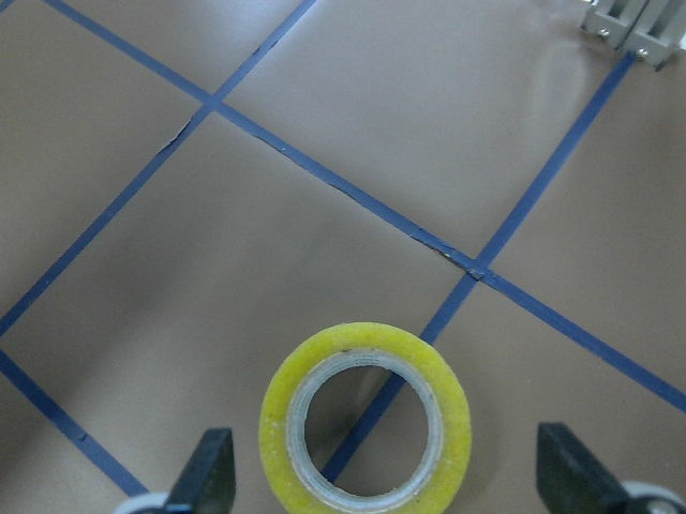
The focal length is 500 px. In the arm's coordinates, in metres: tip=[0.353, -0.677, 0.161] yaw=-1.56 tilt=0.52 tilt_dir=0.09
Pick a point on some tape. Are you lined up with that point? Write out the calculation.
Tape: pixel (351, 345)
Where the gripper would land: (381, 457)
Gap right in the picture ≈ -0.014 m
Gap up in the picture ≈ 0.056 m
Picture right, in the arm's axes = (cos(yaw), sin(yaw)) = (cos(-1.56), sin(-1.56)) = (0.011, -1.000)
Picture up, in the arm's axes = (-sin(yaw), cos(yaw)) = (1.000, 0.011)
Move = gap right × picture right + gap up × picture up = -0.014 × (0.011, -1.000) + 0.056 × (1.000, 0.011) = (0.056, 0.015) m
Target = tip + move = (0.353, -0.677) + (0.056, 0.015) = (0.409, -0.662) m
Distance to move = √(0.056² + 0.015²) = 0.058 m
Lined up (within 0.02 m)? 0.058 ≥ 0.02, so no
